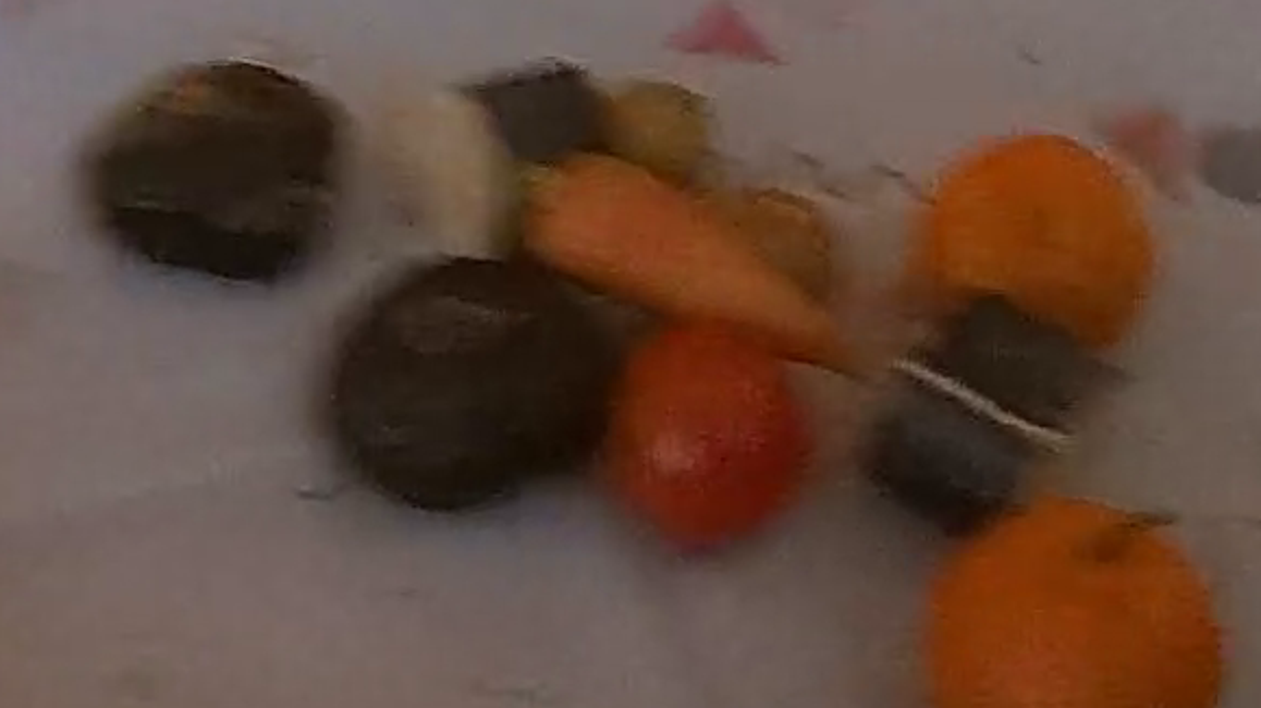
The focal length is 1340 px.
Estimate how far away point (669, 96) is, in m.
0.230
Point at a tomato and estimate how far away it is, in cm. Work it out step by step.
Pixel: (706, 436)
Opposite edges: (665, 546), (752, 342)
Size in the image = sqrt((752 - 665)^2 + (546 - 342)^2) = 222 px
True size ≈ 3.1 cm
Distance = focal length * true size / size in the image = 1340 * 3.1 / 222 = 18.7 cm
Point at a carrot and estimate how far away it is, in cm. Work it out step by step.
Pixel: (674, 247)
Opposite edges: (528, 191), (836, 323)
Size in the image = sqrt((836 - 528)^2 + (323 - 191)^2) = 335 px
True size ≈ 5.2 cm
Distance = focal length * true size / size in the image = 1340 * 5.2 / 335 = 20.8 cm
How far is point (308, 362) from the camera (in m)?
0.203
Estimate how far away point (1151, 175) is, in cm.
27.3
